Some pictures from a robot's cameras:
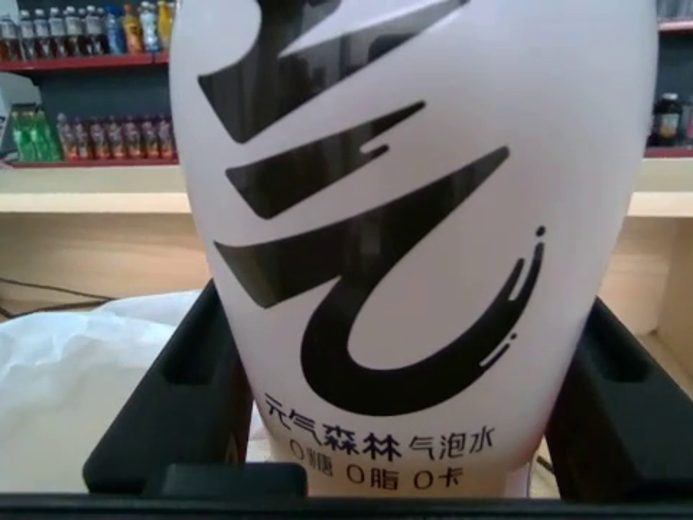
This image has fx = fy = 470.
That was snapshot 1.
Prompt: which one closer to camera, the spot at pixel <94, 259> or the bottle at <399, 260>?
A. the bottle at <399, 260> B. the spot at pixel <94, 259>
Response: A.

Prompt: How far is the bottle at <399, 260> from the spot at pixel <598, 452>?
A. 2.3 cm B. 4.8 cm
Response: B.

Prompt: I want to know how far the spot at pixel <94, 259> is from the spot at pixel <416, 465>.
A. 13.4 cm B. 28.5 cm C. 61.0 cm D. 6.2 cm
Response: C.

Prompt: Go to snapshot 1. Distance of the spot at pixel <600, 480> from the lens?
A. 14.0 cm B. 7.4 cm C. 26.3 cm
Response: B.

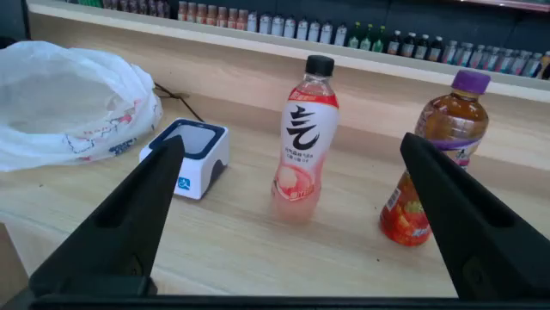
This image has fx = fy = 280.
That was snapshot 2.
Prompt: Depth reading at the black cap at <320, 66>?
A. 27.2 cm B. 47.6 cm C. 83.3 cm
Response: A.

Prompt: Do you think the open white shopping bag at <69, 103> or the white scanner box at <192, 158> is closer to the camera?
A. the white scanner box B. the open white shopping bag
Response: A.

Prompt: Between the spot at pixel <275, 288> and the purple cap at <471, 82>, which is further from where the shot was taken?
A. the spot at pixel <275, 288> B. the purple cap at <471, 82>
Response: A.

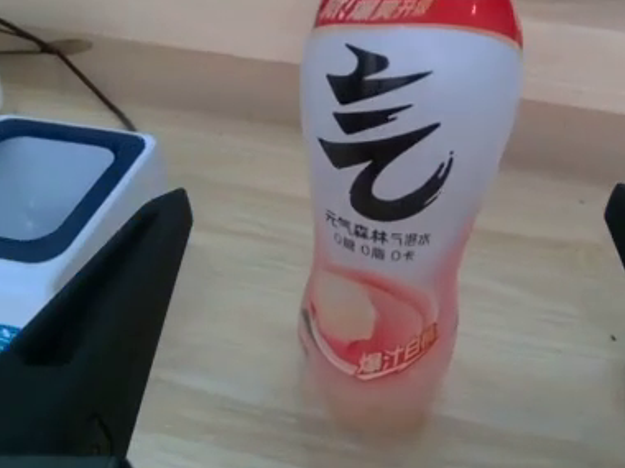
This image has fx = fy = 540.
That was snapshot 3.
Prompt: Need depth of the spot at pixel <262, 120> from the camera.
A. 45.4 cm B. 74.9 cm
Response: A.

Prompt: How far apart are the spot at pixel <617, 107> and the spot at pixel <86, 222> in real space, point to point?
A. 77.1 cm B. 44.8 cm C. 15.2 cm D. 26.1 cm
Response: B.

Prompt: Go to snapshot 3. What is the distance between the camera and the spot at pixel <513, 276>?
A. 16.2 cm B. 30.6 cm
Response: B.

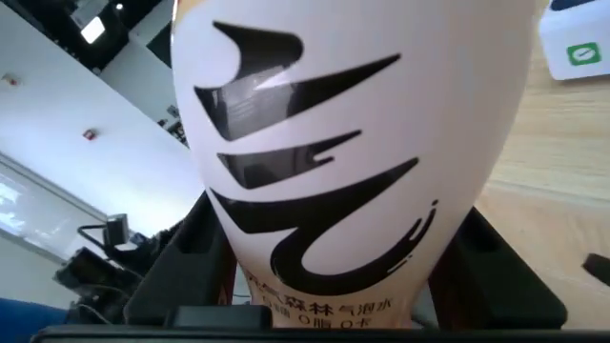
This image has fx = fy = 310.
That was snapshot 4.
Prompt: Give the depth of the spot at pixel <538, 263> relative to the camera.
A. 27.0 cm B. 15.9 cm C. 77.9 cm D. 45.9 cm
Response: A.

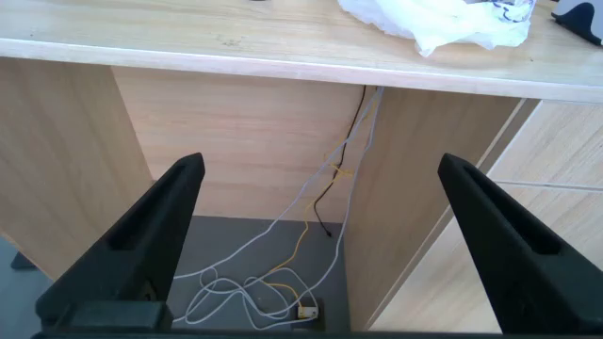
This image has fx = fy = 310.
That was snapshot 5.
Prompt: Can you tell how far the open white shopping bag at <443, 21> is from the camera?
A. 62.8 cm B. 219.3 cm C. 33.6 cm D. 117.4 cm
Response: C.

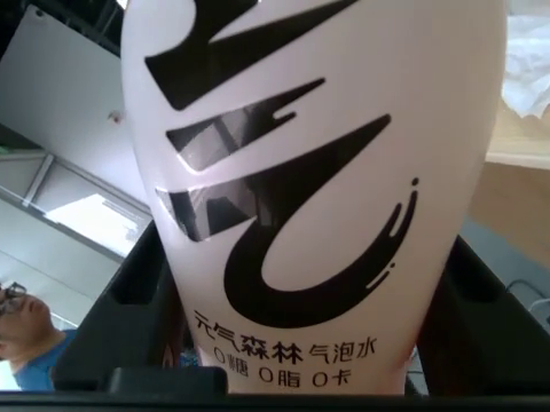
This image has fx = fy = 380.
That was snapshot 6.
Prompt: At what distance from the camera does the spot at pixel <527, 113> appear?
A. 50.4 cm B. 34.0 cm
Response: B.

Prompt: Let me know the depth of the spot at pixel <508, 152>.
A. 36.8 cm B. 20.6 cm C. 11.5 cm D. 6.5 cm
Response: A.

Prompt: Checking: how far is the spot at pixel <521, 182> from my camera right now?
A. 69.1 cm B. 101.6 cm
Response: B.

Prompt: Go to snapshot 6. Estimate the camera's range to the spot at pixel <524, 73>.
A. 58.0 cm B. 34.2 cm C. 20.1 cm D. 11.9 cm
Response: B.

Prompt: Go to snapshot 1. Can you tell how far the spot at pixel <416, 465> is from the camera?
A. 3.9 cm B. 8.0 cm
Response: B.

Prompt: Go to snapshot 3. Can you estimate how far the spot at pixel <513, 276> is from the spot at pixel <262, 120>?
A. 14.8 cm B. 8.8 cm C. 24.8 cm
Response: C.

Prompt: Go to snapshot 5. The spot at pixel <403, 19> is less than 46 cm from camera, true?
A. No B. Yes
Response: B.

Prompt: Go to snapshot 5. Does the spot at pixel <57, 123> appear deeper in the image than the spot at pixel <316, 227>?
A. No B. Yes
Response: A.

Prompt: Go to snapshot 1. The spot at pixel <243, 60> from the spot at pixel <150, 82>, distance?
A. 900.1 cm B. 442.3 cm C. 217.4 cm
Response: C.

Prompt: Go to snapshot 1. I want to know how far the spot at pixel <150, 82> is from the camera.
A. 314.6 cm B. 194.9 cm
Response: B.

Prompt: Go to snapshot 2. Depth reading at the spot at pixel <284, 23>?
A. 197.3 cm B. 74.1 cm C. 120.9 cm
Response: A.

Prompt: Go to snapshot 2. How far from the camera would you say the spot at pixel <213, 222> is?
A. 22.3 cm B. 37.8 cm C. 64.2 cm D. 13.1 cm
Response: B.

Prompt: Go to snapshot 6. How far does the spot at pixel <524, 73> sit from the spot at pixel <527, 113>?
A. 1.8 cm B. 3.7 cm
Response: B.

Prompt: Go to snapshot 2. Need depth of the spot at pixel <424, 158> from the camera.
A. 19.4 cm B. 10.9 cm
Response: B.

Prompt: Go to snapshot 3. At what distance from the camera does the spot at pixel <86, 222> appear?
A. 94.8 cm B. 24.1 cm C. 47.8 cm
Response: B.

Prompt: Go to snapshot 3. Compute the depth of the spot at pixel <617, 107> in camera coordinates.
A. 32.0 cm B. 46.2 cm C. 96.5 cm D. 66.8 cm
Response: B.

